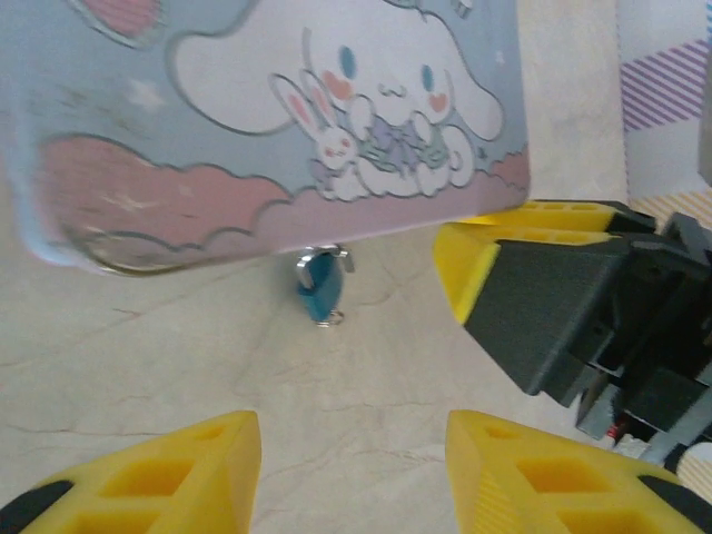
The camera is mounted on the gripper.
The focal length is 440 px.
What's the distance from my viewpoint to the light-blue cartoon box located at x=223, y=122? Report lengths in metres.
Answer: It's 0.090 m away.
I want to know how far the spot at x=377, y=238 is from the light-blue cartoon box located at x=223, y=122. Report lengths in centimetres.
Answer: Best guess: 14.5 cm.
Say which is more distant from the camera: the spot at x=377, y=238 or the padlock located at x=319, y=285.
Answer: The farther one is the spot at x=377, y=238.
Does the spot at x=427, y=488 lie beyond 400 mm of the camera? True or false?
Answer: false
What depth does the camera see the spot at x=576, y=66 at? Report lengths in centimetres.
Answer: 42.1 cm.
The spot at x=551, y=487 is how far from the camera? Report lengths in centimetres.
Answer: The depth is 7.1 cm.
